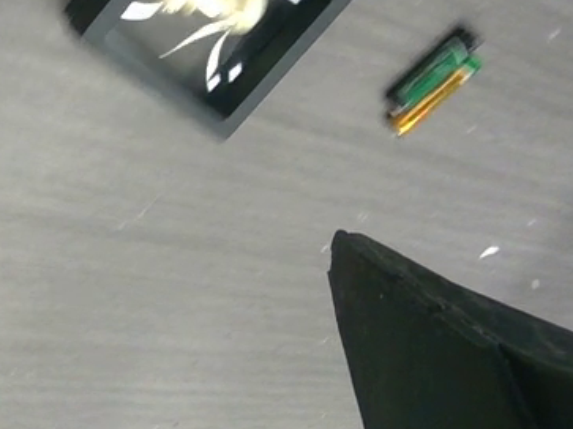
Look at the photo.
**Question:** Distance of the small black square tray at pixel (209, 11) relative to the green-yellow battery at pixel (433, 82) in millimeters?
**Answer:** 114mm

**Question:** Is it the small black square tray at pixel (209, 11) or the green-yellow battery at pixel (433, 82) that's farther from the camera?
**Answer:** the green-yellow battery

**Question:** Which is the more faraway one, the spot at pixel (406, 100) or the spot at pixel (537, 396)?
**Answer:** the spot at pixel (406, 100)

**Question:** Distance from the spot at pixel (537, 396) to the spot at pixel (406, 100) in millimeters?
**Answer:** 219mm

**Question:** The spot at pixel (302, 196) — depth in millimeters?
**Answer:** 305mm

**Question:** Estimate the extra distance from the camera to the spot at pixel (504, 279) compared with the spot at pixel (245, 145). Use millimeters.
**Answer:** 164mm

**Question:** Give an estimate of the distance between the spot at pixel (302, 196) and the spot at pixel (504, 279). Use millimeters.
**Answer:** 181mm

